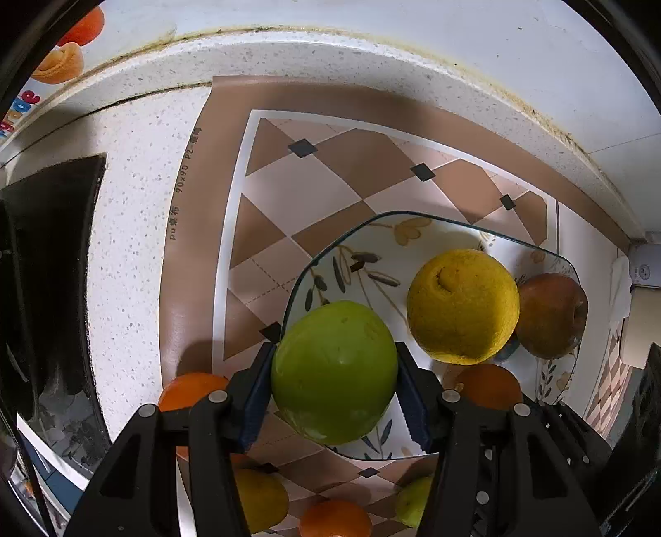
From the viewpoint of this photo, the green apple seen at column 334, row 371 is 8.2 cm away.
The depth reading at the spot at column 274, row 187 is 14.5 cm.
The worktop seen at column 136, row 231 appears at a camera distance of 13.6 cm.
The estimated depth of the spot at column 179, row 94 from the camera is 13.1 cm.
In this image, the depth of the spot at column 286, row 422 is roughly 15.5 cm.
